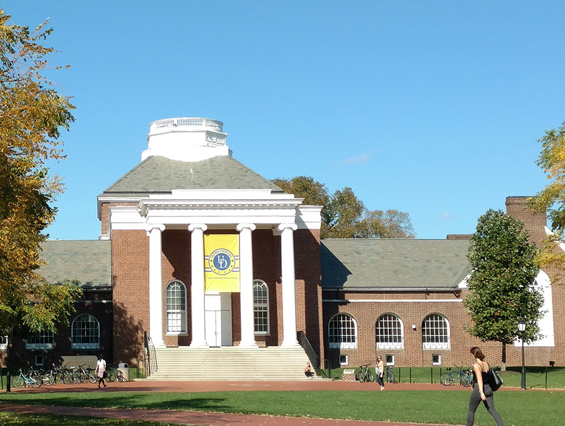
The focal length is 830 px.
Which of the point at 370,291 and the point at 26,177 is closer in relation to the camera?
the point at 26,177

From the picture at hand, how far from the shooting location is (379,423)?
748 inches

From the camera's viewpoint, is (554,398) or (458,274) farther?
(458,274)

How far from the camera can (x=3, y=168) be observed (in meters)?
15.3

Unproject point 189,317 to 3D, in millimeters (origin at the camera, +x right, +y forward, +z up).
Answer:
(-5105, 45480, -5724)

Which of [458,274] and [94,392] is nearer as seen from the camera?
[94,392]

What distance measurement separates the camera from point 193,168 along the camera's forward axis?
5147 cm

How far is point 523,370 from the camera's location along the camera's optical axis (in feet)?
103

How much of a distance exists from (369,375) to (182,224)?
41.9 ft

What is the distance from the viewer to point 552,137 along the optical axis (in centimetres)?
4013

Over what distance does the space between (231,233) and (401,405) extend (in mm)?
23431

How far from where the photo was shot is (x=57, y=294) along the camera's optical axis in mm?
32704

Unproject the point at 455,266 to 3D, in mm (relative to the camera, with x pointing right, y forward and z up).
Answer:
(10715, 52182, -3307)

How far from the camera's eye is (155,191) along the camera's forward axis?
49.4m

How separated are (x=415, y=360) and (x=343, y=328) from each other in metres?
4.49

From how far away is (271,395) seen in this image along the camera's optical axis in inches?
1094

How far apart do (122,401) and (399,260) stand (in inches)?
1161

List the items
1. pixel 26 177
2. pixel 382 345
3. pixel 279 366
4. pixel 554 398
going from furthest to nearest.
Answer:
pixel 382 345
pixel 279 366
pixel 554 398
pixel 26 177

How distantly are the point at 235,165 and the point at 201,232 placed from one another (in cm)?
919

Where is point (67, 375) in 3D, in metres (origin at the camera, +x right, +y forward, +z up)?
(-9.48, 36.18, -7.15)

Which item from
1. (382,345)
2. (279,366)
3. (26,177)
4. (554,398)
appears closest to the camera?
(26,177)

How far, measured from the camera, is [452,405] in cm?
2384

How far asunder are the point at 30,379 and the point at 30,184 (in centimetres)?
1649
